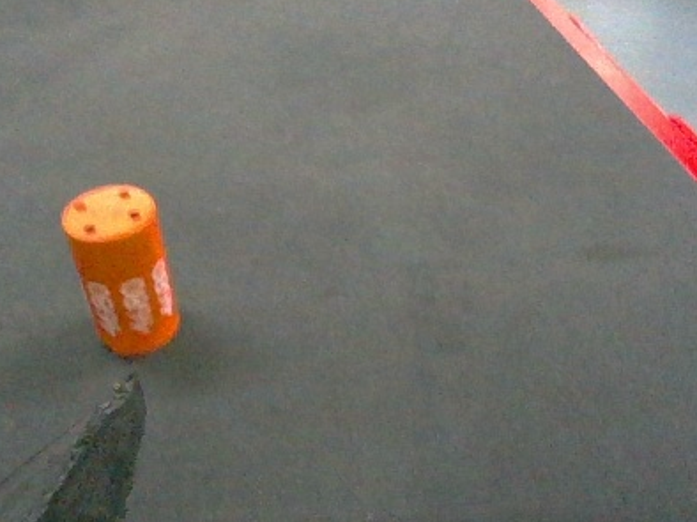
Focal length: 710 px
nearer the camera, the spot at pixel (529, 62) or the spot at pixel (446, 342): spot at pixel (446, 342)
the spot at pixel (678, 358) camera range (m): 0.386
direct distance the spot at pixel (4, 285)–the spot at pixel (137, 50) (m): 0.399
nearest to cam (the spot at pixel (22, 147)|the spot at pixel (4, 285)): spot at pixel (4, 285)
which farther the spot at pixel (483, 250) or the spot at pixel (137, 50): spot at pixel (137, 50)
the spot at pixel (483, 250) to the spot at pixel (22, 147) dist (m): 0.376
